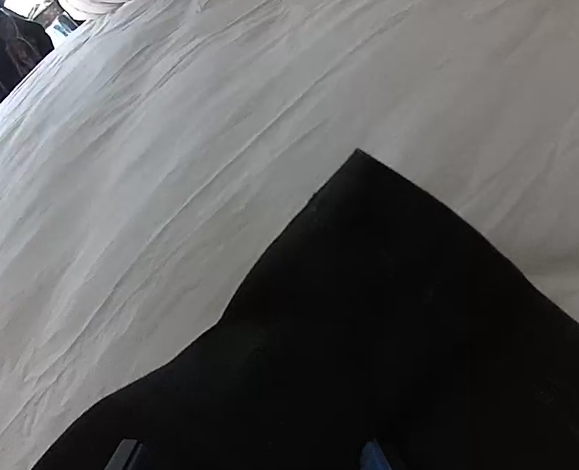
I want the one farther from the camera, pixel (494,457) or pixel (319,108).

Pixel (319,108)

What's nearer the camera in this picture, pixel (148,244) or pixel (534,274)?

Pixel (534,274)

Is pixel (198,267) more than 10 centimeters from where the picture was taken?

Yes

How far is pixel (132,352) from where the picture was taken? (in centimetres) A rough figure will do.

~16 centimeters

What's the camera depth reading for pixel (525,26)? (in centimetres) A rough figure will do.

~20 centimeters

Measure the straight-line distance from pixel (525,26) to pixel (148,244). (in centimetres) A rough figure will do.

~24 centimeters

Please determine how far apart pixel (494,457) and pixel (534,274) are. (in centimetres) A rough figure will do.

~5 centimeters

